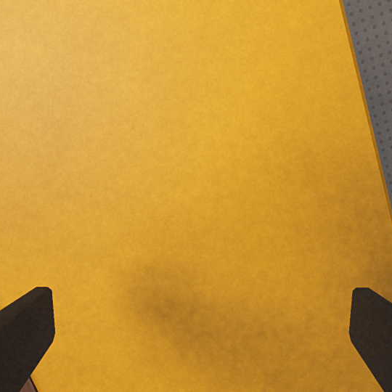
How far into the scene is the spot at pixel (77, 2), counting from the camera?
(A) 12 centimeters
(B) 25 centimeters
A

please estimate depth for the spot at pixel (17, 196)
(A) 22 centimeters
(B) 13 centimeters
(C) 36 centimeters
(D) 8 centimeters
B

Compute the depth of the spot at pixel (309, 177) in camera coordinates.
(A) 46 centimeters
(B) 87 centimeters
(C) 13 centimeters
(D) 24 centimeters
C

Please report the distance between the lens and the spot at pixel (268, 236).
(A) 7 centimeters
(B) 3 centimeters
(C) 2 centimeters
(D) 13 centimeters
D

